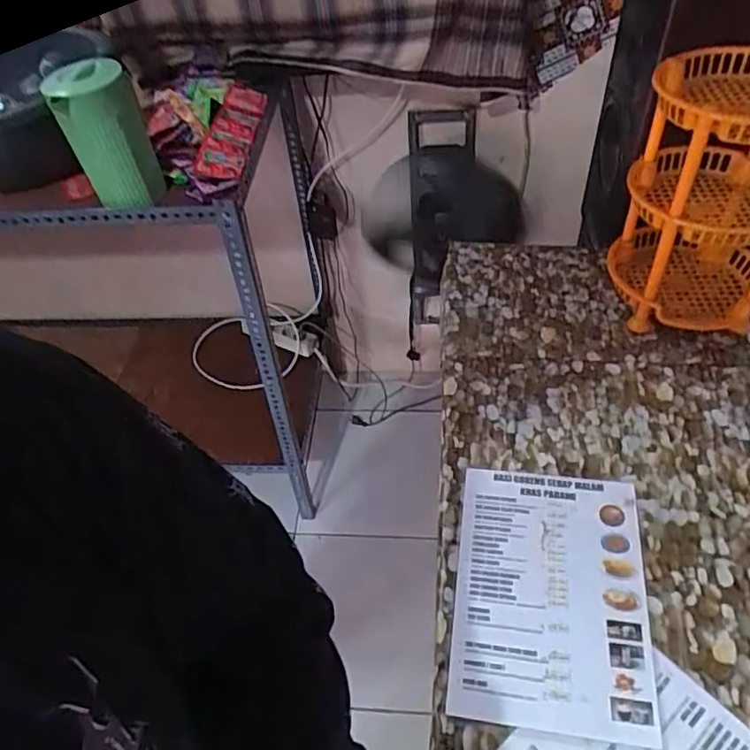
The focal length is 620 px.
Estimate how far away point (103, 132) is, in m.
0.85
